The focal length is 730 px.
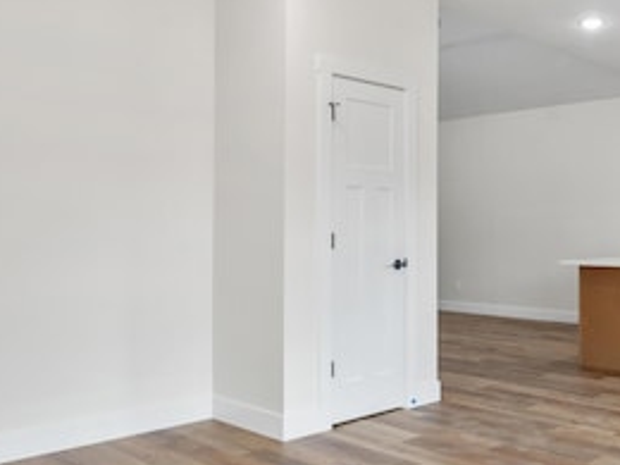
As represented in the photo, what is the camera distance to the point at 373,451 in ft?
12.5

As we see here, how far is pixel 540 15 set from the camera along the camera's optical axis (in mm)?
5117

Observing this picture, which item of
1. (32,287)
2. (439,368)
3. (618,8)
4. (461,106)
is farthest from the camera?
(461,106)

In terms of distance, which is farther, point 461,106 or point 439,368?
point 461,106

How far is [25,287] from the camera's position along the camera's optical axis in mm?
3998

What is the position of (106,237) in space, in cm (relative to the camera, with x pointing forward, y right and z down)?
(426, -108, 2)

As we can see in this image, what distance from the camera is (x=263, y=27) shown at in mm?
4247

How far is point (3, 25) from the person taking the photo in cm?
393

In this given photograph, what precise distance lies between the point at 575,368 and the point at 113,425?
355cm

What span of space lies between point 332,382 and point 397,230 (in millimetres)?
1052

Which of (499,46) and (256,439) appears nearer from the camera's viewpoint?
(256,439)

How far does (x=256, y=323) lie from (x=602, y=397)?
241cm

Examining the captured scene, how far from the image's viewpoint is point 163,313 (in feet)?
14.7

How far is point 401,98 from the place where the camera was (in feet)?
15.3

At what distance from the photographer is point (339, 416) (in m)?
4.34

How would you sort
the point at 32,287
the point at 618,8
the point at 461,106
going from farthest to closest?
the point at 461,106 > the point at 618,8 > the point at 32,287

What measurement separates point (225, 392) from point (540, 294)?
17.9 ft

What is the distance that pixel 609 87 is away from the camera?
7.71 metres

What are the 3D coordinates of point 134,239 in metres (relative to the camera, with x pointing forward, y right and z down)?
(4.35, -0.95, 0.04)

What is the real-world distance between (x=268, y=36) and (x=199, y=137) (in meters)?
0.78

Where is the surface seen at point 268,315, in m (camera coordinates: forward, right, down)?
(4.21, -0.21, 0.47)

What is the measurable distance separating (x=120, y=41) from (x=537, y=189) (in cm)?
607

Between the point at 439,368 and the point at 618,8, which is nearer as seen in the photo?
the point at 618,8
